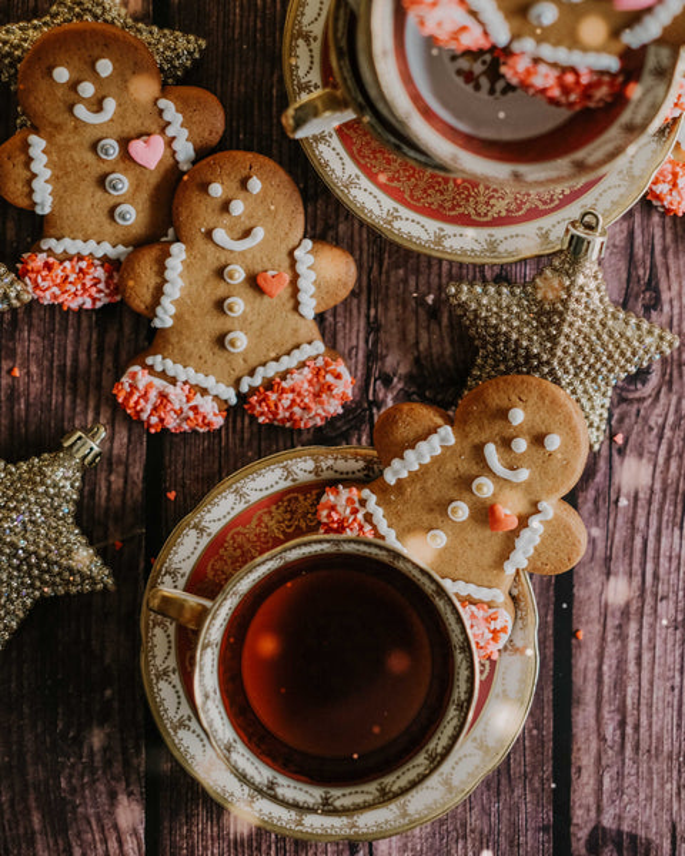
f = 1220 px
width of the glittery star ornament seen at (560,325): 8.4 cm.
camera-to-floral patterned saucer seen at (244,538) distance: 45.0 cm.
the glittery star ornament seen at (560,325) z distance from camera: 44.7 cm.
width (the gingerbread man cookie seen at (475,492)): 8.2 cm.
